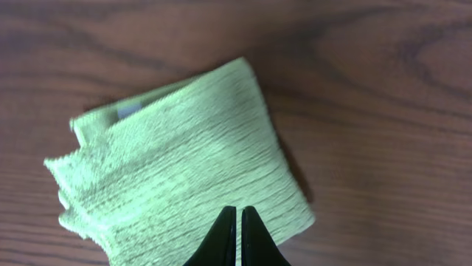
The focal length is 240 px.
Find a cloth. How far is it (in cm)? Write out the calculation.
Location: (178, 157)
Edges: (59, 221), (277, 144)
Apparent span = sqrt((277 - 59)^2 + (221 - 144)^2) = 231 px
Actual span: about 20.0 cm
Distance from the camera = focal length * actual span / apparent span = 240 * 20.0 / 231 = 20.8 cm
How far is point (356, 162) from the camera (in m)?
0.194
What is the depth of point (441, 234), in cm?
19.1
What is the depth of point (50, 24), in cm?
20.6
